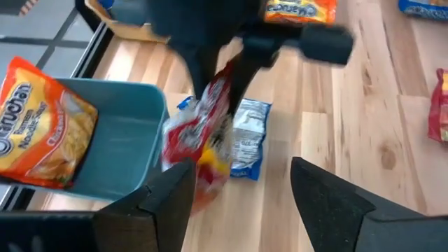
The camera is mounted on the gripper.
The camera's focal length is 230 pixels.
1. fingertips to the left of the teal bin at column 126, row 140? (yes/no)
No
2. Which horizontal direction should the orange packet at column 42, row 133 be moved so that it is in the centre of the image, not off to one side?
right
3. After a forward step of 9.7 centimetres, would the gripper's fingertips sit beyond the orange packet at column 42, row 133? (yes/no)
No
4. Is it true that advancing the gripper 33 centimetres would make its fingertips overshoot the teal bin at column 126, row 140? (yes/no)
Yes
